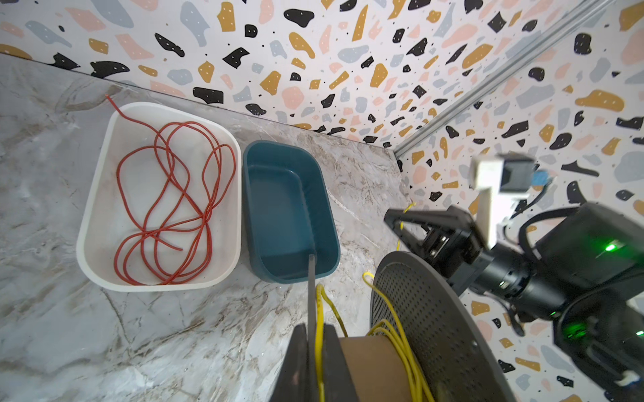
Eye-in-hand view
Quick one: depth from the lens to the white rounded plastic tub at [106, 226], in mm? around 279 mm
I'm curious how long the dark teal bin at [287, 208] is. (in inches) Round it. around 10 in
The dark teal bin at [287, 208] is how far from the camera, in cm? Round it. around 47 cm
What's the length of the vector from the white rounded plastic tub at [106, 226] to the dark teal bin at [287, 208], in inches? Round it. around 11 in
